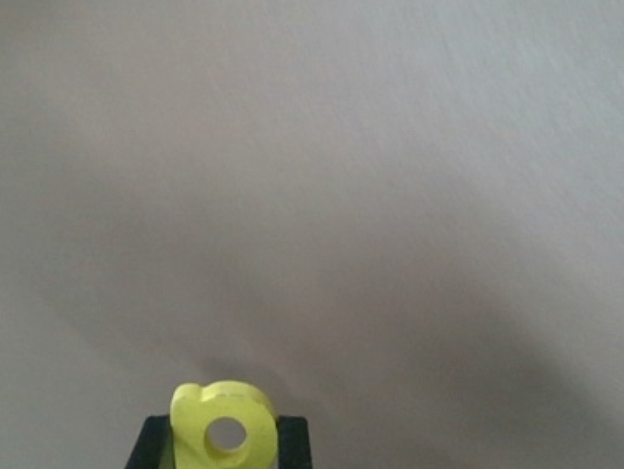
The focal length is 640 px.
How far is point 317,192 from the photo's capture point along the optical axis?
0.18 metres

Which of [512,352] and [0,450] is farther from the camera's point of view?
[0,450]

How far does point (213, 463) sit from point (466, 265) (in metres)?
0.08

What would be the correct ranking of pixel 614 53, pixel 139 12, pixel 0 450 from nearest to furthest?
pixel 614 53 < pixel 139 12 < pixel 0 450

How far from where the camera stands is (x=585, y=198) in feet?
0.56

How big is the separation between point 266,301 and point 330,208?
0.03 meters

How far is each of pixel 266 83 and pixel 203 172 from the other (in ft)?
0.10

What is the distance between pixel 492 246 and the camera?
0.573 ft

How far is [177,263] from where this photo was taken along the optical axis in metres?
0.19

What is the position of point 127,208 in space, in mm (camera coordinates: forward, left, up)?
(193, 57, 8)

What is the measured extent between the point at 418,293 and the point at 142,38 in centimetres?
11.0

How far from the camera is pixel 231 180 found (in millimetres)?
186

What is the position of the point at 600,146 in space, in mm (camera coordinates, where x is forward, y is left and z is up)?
(167, -73, 23)

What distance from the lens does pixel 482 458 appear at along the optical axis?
0.594ft

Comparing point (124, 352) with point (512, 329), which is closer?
point (512, 329)

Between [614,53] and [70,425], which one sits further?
[70,425]

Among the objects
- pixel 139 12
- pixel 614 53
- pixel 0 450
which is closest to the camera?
pixel 614 53

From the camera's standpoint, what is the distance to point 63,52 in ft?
0.63

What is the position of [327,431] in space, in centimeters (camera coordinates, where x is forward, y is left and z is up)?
(18.9, -0.4, -5.7)

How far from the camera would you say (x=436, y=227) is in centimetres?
17.7

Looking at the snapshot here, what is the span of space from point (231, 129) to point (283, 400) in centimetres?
8.1

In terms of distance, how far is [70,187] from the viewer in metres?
0.20

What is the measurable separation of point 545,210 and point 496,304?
28 mm
